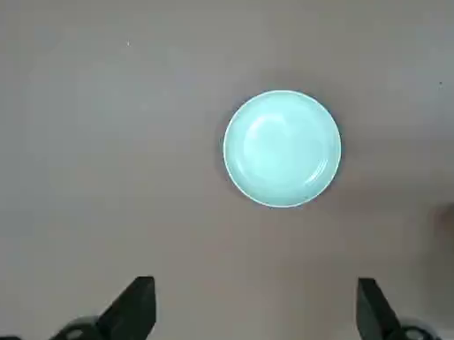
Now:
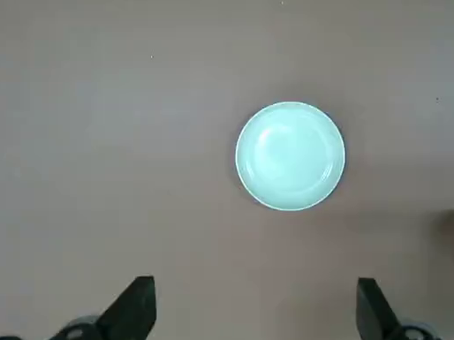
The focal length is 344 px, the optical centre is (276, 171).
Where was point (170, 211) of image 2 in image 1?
[156, 210]
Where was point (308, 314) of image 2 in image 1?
[305, 313]
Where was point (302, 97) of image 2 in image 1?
[294, 86]
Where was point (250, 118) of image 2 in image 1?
[238, 109]
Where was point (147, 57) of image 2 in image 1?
[124, 45]
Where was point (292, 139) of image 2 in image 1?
[284, 130]
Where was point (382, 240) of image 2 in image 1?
[381, 235]
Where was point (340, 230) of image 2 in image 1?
[337, 225]
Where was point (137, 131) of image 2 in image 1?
[117, 126]
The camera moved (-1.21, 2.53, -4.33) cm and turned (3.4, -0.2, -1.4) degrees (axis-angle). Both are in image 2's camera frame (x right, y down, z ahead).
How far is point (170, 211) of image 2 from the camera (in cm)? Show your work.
Same point in image 1: (156, 210)
Lens distortion: small
Without the rotation = (156, 210) rotated by (-3.4, 0.2, 1.4) degrees = (155, 228)
Parallax in y = 228 - 211 = 17 px
Pixels from centre = 228 - 171 = 57 px
Depth = (focal length * move down - pixels from centre * move ahead) / parallax = (344 * 2.53 - 57 * (-4.33)) / 17 = (870.32 - (-246.81)) / 17 = 1117.13 / 17 = 65.7 cm
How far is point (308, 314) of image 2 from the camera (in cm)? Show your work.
Same point in image 1: (305, 313)
Lens distortion: small
Without the rotation = (305, 313) rotated by (-3.4, 0.2, 1.4) degrees = (303, 338)
Parallax in y = 338 - 314 = 24 px
Pixels from centre = 338 - 171 = 167 px
Depth = (focal length * move down - pixels from centre * move ahead) / parallax = (344 * 2.53 - 167 * (-4.33)) / 24 = (870.32 - (-723.11)) / 24 = 1593.43 / 24 = 66.4 cm
